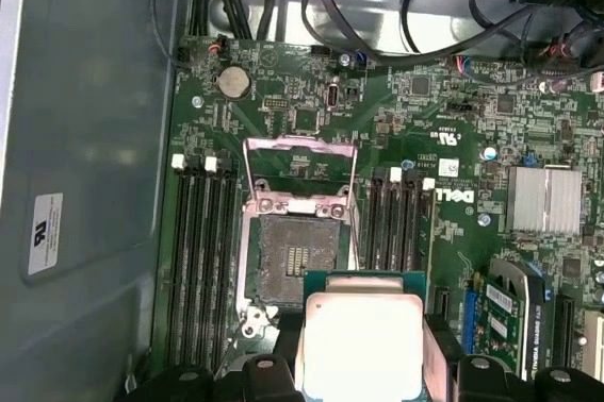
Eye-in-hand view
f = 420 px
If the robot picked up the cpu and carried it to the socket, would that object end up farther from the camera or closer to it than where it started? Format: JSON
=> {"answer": "farther"}
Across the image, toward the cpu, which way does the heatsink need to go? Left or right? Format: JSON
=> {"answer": "left"}
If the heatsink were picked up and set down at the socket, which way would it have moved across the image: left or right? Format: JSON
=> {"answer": "left"}
